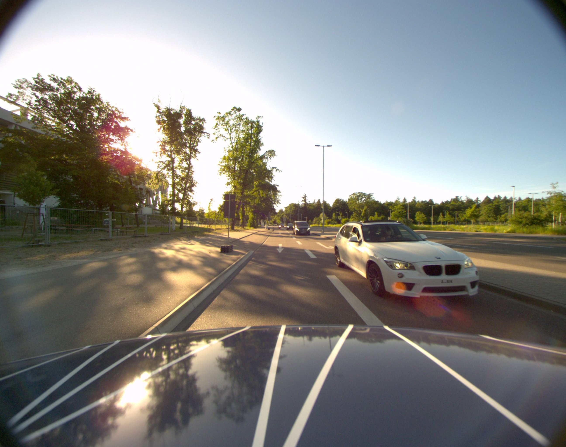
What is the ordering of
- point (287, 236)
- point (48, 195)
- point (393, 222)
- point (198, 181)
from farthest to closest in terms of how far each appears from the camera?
point (393, 222)
point (198, 181)
point (287, 236)
point (48, 195)

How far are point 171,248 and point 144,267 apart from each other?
5.38 meters

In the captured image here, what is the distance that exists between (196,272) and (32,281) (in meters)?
3.92

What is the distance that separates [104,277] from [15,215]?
49.9 meters

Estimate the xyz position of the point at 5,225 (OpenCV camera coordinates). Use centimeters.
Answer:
(-2624, -3, 1870)

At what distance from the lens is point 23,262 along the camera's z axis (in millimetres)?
7096

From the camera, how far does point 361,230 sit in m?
5.83

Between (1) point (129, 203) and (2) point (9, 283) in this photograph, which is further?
(1) point (129, 203)

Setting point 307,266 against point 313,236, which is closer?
point 307,266

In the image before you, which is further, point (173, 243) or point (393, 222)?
point (393, 222)

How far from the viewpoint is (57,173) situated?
21.8 metres

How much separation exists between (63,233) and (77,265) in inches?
689

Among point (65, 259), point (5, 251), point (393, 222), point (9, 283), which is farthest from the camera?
point (393, 222)

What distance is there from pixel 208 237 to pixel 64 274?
14.0 meters

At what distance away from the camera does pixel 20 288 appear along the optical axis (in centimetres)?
459

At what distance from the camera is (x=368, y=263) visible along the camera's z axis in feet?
14.4

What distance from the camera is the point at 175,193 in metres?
28.5

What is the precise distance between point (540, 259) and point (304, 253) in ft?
31.5

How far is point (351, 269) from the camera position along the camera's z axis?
5409 millimetres

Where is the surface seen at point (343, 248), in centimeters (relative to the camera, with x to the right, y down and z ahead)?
(180, 68, 600)

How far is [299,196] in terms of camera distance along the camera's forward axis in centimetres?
5716

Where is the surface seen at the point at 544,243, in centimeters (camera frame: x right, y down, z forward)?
(1718, 120, 1309)

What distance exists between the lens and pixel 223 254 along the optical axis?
9687 mm
